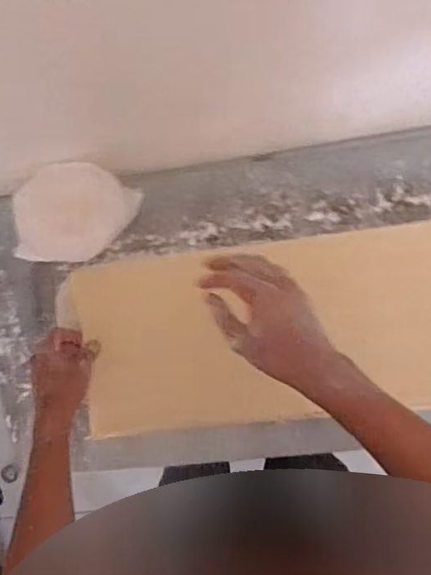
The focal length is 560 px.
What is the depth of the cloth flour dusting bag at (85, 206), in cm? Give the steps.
Endpoints: (11, 200), (142, 200)
Physical size ≈ 16.3 cm
Size in pixels = 142 - 11 = 131 px
Distance = focal length * physical size / size in pixels = 560 * 16.3 / 131 = 69.7 cm
